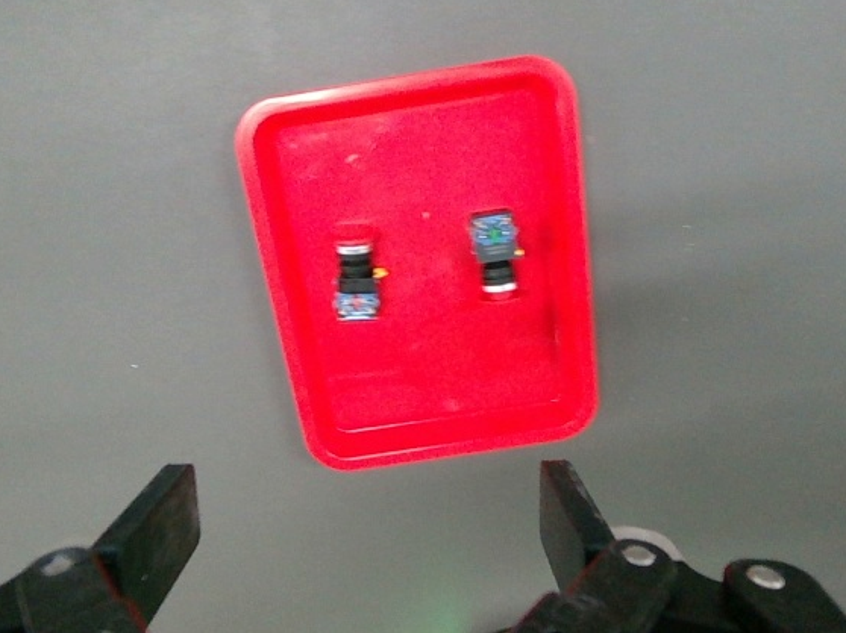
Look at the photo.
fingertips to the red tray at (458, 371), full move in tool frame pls 5.6 centimeters right, 5.5 centimeters down, 37.1 centimeters forward
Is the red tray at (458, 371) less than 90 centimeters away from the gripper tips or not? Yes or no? yes
